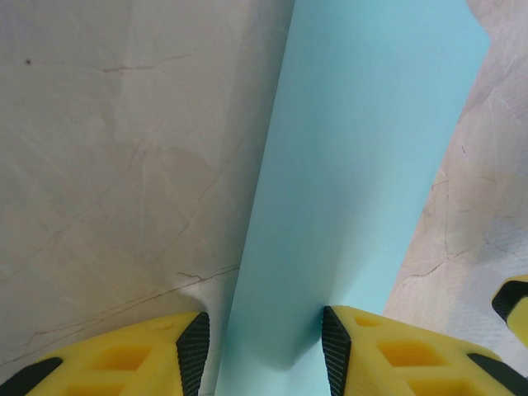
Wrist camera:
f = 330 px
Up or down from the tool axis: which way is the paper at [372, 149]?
Go up.
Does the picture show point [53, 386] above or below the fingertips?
In the picture, point [53, 386] is below the fingertips.
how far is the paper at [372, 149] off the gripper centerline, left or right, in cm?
3.3 cm right, approximately.
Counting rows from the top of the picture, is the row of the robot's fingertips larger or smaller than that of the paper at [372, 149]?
The row number is larger for the robot's fingertips.
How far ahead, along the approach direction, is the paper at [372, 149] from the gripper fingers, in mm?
24 mm forward.
